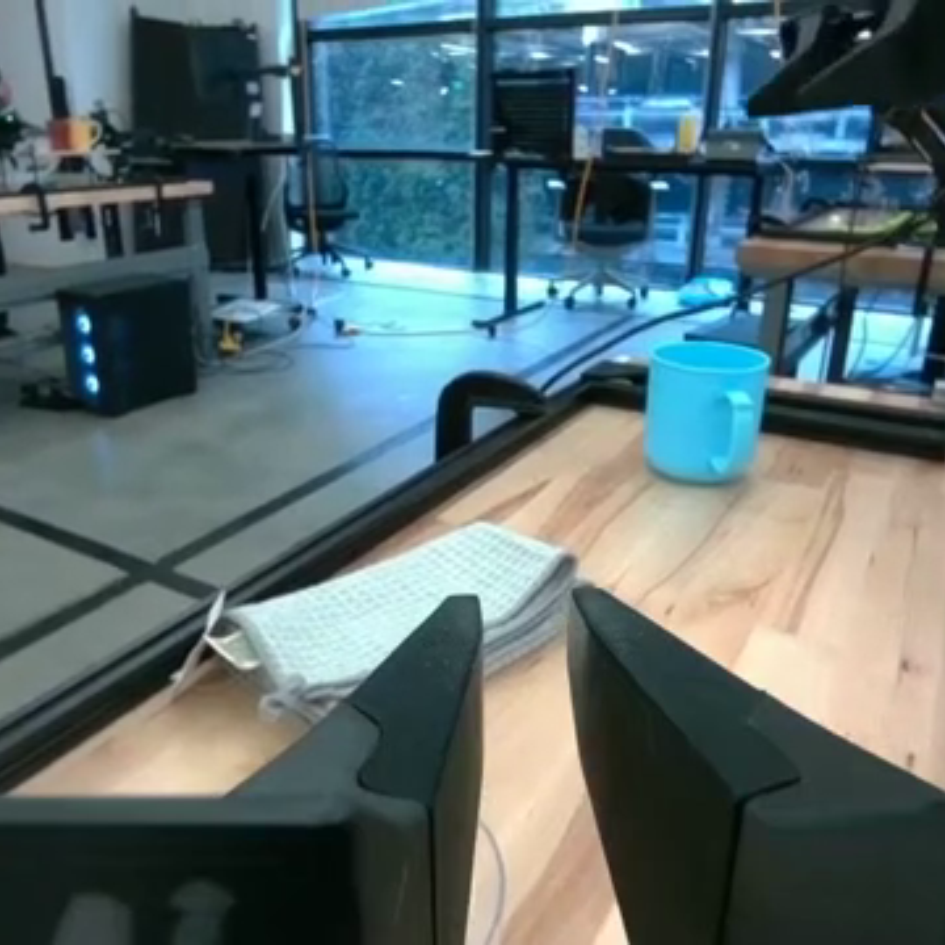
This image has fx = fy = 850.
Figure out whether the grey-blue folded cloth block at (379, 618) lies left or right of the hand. Left.
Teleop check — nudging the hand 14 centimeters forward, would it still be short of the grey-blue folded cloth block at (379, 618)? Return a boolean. True
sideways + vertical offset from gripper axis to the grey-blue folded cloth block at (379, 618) Left by 4.2 centimeters; down by 15.3 centimeters.
